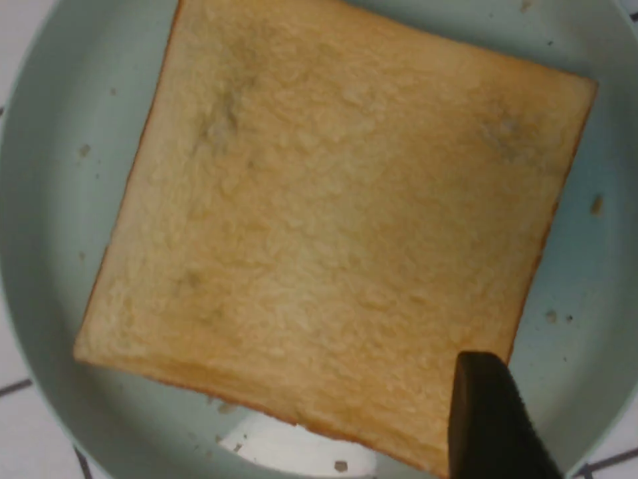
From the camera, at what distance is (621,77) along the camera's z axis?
0.170 metres

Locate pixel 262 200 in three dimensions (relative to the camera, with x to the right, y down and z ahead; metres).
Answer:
(-0.016, -0.011, 0.169)

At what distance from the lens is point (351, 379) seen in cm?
16.4

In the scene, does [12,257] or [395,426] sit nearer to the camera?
[395,426]

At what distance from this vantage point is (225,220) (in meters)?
0.169

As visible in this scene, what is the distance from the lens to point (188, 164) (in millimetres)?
171

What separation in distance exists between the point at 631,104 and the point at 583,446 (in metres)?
0.096

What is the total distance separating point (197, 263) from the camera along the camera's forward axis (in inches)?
6.67

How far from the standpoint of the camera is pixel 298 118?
0.553ft

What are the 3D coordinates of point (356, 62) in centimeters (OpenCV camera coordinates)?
(1.0, -4.9, 16.8)

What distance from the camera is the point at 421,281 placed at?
164 mm

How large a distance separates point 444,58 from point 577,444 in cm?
11.0

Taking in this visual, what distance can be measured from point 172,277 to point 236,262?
0.018 metres

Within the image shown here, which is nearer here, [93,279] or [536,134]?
[536,134]

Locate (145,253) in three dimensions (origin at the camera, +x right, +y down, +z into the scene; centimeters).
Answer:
(-4.9, 0.4, 17.1)

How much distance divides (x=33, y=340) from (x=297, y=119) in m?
0.099

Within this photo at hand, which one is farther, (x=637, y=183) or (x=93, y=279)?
(x=93, y=279)

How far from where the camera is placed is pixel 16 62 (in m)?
0.201

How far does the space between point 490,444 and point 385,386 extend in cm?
7.6

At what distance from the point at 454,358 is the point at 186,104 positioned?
103 millimetres

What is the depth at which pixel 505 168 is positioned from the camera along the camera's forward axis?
0.163 m
